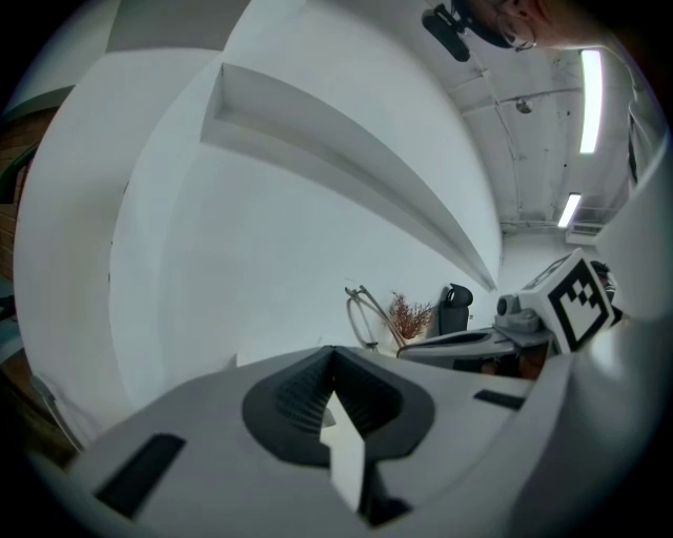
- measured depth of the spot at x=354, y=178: 550 mm.
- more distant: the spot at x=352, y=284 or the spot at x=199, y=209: The spot at x=352, y=284.
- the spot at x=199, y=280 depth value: 328 mm.
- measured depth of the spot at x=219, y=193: 332 mm.
